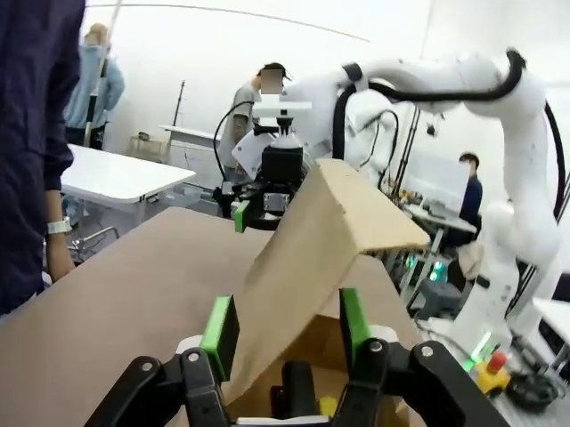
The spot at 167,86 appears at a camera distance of three hundred ninety-one centimetres.
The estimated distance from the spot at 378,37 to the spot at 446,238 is two hundred fifty-five centimetres.
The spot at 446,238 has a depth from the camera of two hundred forty-three centimetres.
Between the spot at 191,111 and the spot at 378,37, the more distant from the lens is the spot at 191,111.
